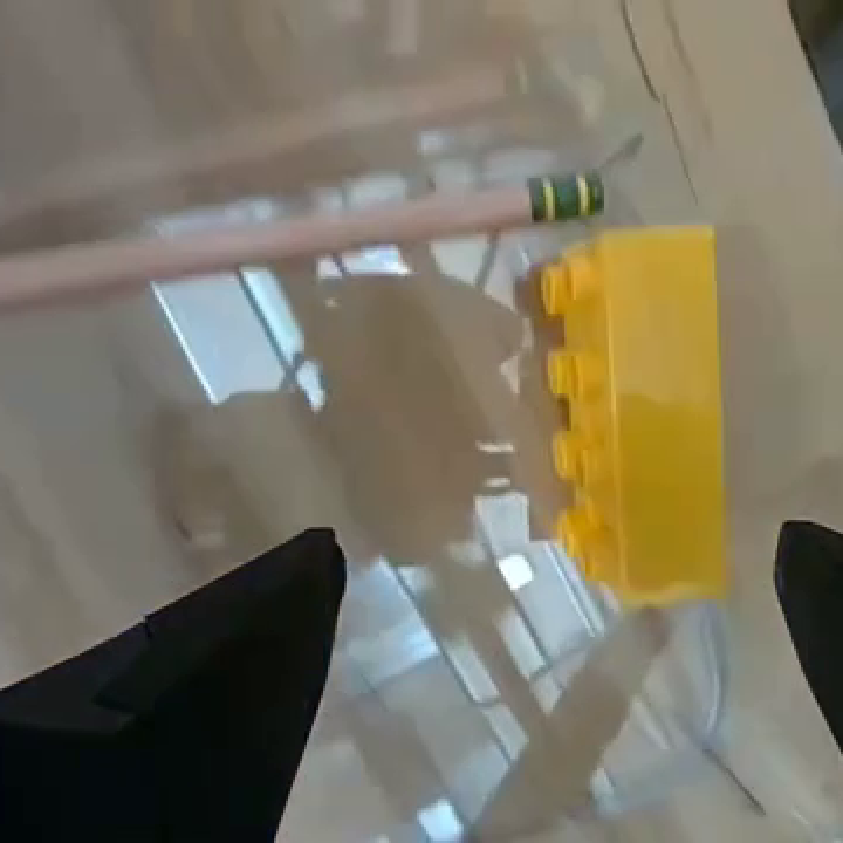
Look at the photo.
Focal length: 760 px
Horizontally in the frame, is the slim wooden stick seen at [129, 258] to the right or left of the hand? left
In this photo, which way must the slim wooden stick seen at [129, 258] travel vertically to reach the small yellow plastic building brick seen at [645, 410]: up or down? down
Which way across the photo must the small yellow plastic building brick seen at [645, 410] be dragged so that it reaches the slim wooden stick seen at [129, 258]? Answer right or left. left
